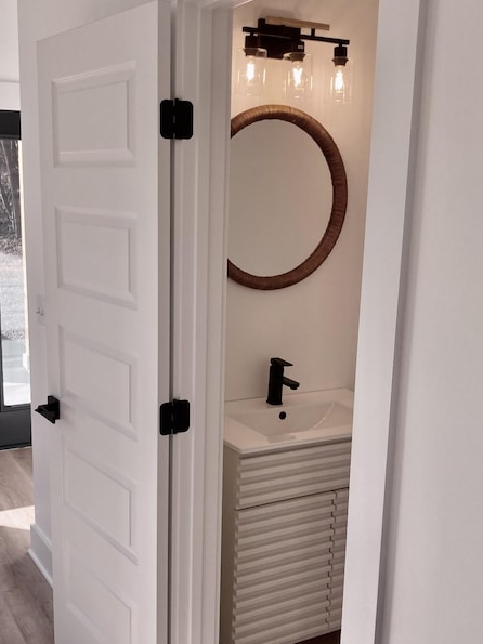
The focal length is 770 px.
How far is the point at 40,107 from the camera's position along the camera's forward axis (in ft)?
7.60

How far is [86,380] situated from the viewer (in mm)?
2245

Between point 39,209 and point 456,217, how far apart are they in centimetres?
207

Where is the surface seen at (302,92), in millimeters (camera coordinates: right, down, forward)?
(209, -789, 2694)

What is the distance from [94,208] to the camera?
2.11 m

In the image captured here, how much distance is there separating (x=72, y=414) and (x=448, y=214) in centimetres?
151

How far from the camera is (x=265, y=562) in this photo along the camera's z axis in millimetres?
2427

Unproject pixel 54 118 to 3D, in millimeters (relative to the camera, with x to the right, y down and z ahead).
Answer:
(-547, -595, 2259)

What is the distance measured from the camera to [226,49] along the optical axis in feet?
6.29

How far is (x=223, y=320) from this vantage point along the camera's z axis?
203 cm

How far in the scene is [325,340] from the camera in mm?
2949

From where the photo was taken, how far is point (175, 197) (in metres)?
1.88

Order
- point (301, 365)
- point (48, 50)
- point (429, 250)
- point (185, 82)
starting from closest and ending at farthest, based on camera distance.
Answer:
point (429, 250) → point (185, 82) → point (48, 50) → point (301, 365)

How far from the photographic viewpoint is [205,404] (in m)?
2.02

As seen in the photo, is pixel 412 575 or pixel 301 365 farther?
pixel 301 365

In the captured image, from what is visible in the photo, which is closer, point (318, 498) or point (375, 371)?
point (375, 371)

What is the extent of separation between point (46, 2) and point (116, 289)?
1208 mm

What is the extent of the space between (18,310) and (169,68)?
297 centimetres

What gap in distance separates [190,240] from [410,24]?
0.86 m

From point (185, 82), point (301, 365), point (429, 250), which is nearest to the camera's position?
point (429, 250)

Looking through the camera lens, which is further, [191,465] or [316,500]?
[316,500]

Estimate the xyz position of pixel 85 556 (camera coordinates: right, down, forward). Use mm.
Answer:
(-491, 738, 2377)

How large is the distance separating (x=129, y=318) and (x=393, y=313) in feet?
3.03
